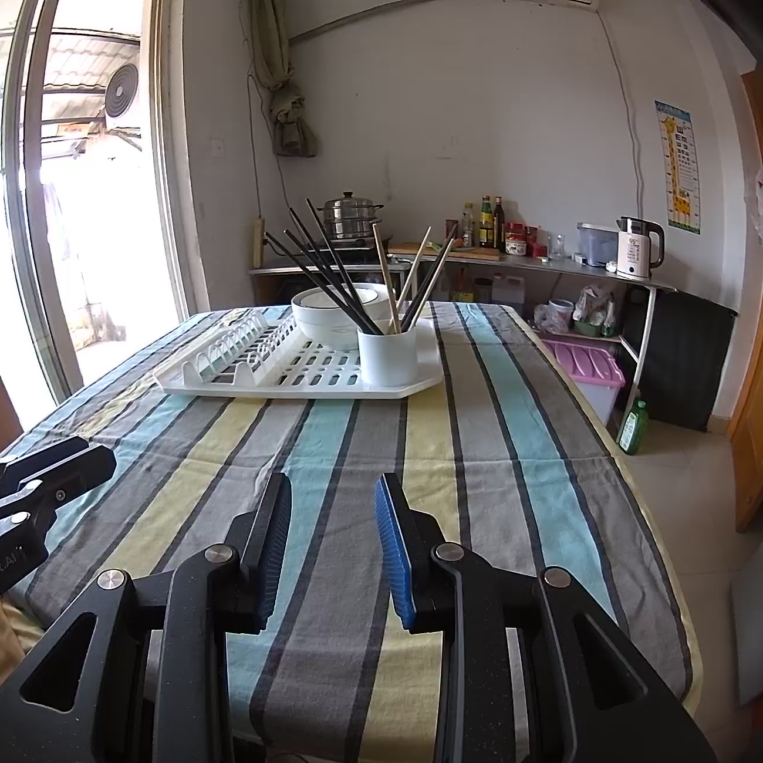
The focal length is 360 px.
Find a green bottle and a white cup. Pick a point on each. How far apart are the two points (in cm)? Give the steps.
Green bottle: pixel (634, 427), depth ≈ 110.9 cm
White cup: pixel (390, 356), depth ≈ 38.8 cm
Offset across the image ≈ 122.0 cm
Depth offset = 110.9 - 38.8 = 72.1 cm
Total distance = √(offset across the image² + depth offset²) = √(122.0² + 72.1²) = 141.7 cm
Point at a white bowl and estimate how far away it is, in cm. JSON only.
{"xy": [318, 316], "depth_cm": 47.7}
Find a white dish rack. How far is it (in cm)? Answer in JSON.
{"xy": [289, 372], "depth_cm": 47.4}
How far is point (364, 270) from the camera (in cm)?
137.6
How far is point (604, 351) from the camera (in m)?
1.328
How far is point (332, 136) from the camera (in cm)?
155.6
